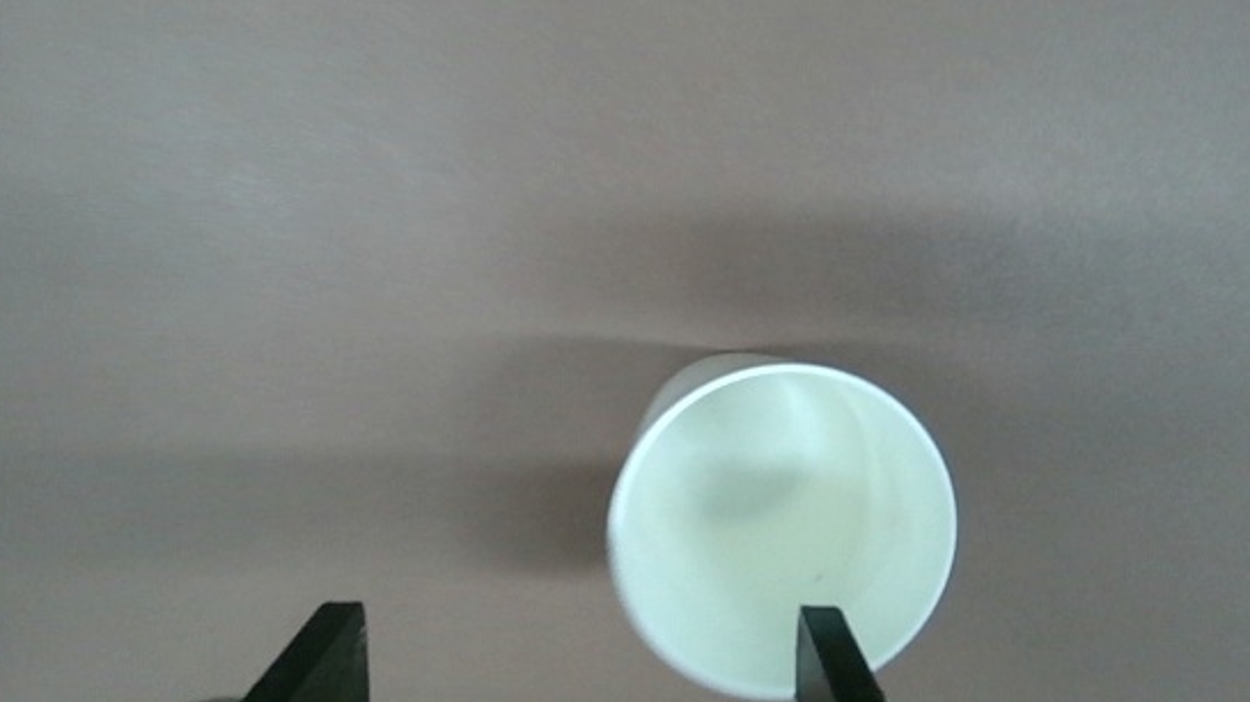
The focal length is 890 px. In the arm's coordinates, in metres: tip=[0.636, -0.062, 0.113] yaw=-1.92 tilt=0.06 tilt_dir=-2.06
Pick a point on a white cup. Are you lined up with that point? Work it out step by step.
White cup: at (783, 487)
Spot straight below the gripper: (580, 493)
Offset right in the picture ~ 0.064 m
Offset up in the picture ~ 0.000 m
Picture right, in the arm's axes = (cos(yaw), sin(yaw)) = (cos(-1.92), sin(-1.92)) = (-0.342, -0.940)
Picture up, in the arm's axes = (-sin(yaw), cos(yaw)) = (0.940, -0.342)
Move = offset right * picture right + offset up * picture up = 0.064 * (-0.342, -0.940) + 0.000 * (0.940, -0.342) = (-0.022, -0.060) m
Target = tip + move = (0.636, -0.062) + (-0.022, -0.060) = (0.614, -0.122) m
Length of the move = sqrt((-0.022)**2 + (-0.060)**2) = 0.064 m
Lined up (within 0.02 m)? 0.064 >= 0.02, so no
